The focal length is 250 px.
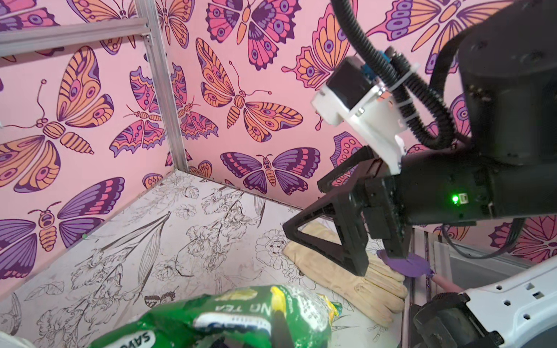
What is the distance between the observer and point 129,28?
0.605m

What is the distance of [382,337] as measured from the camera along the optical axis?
0.432 metres

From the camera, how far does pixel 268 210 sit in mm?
689

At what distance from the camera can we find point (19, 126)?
47.0 cm

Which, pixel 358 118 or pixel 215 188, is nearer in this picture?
pixel 358 118

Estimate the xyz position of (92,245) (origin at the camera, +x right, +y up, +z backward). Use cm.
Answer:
(-44.7, -16.2, -57.6)

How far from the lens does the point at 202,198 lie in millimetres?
724

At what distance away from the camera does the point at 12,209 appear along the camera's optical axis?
47.5 centimetres

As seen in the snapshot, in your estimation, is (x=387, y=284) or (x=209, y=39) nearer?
(x=387, y=284)

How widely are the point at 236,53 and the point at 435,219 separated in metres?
0.558

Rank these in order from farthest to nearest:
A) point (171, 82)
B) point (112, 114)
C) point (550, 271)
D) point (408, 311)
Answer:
point (171, 82)
point (112, 114)
point (408, 311)
point (550, 271)

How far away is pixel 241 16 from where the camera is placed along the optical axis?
1.839 ft

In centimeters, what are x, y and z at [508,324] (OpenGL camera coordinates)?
(26.8, -16.5, -29.4)

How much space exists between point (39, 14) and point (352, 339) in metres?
0.811

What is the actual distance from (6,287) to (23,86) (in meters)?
0.384

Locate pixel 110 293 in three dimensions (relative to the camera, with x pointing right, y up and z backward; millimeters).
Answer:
(-340, -227, -482)

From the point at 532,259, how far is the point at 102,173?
1.038 metres

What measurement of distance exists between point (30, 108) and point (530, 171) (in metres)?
0.731

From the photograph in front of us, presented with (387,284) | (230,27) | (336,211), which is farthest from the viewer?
(230,27)

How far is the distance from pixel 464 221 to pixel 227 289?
0.440 m

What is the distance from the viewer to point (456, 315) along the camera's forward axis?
31.9 centimetres

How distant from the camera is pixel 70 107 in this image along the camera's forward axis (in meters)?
0.545

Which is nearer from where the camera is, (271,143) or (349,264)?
(349,264)
